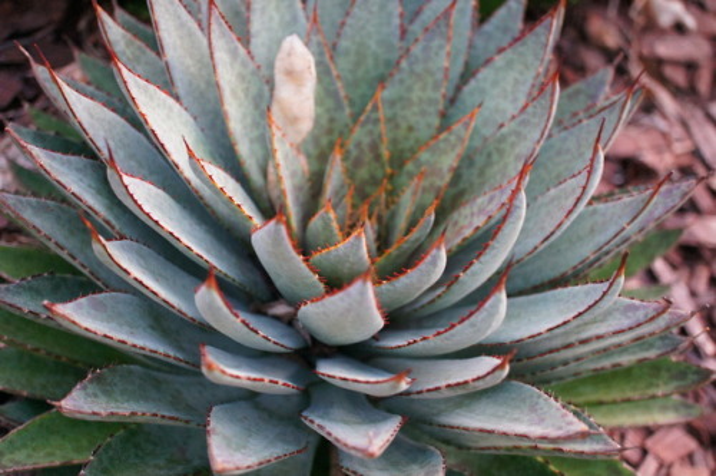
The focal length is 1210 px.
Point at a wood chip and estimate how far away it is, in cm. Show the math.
Pixel: (670, 445)
Edges: (646, 448), (698, 442)
Span in the image = √((698 − 646)² + (448 − 442)²) = 52 px
True span ≈ 3.8 cm
Depth = focal length × true span ÷ span in the image = 1210 × 3.8 ÷ 52 = 88.4 cm
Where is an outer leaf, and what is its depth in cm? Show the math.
Pixel: (496, 413)
Edges: (384, 405), (587, 427)
Span in the image = √((587 − 384)² + (427 − 405)²) = 204 px
True span ≈ 11.0 cm
Depth = focal length × true span ÷ span in the image = 1210 × 11.0 ÷ 204 = 65.2 cm
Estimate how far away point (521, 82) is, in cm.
76.1
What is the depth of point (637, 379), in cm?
77.5
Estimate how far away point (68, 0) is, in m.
0.96
